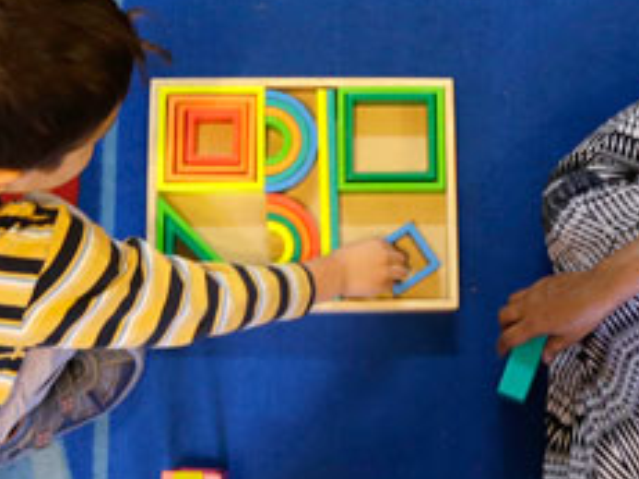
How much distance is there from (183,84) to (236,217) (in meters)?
0.15

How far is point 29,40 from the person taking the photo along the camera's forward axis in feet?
2.47

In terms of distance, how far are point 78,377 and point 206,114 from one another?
0.30 meters

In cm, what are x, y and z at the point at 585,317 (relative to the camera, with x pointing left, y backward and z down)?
(-24, -93, 7)

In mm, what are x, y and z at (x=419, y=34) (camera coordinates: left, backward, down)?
(-118, -1229, -238)

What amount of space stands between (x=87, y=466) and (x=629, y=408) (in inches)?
23.2

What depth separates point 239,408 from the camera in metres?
1.16

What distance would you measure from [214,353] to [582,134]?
1.58ft

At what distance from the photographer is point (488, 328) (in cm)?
115

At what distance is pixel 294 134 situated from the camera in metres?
1.14

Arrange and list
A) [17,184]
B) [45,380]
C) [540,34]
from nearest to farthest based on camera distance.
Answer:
[17,184], [45,380], [540,34]

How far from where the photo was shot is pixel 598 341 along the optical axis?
973 millimetres

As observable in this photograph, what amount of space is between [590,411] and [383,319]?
28cm

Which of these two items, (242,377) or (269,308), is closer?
(269,308)

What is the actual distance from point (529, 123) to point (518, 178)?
68mm

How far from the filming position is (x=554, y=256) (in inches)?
42.1

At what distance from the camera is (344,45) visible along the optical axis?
1236 mm

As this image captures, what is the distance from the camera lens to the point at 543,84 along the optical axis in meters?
1.20

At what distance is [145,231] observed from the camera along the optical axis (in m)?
1.20

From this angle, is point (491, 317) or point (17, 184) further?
point (491, 317)

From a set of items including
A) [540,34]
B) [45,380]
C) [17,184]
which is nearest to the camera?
[17,184]

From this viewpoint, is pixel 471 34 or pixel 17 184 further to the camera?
pixel 471 34

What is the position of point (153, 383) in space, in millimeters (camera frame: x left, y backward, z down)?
(176, -1169, 157)
